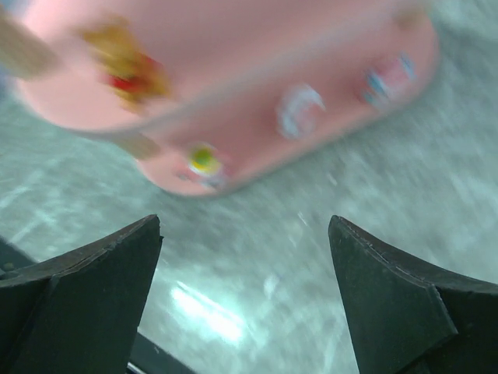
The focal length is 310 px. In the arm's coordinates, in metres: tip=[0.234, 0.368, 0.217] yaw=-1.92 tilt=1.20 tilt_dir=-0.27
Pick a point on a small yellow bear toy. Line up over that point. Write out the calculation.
Small yellow bear toy: at (137, 78)
Spot straight below the gripper: (285, 258)
Error right in the picture ≈ -0.061 m
Error up in the picture ≈ 0.083 m
Picture right, in the arm's axes = (cos(yaw), sin(yaw)) = (cos(-1.92), sin(-1.92)) = (-0.342, -0.940)
Picture up, in the arm's axes = (-sin(yaw), cos(yaw)) = (0.940, -0.342)
Move = error right × picture right + error up × picture up = -0.061 × (-0.342, -0.940) + 0.083 × (0.940, -0.342) = (0.099, 0.029) m
New position = tip + move = (0.234, 0.368) + (0.099, 0.029) = (0.333, 0.397) m
Distance to move = √(0.099² + 0.029²) = 0.103 m
Lined up before the move (within 0.02 m)? 0.103 ≥ 0.02, so no
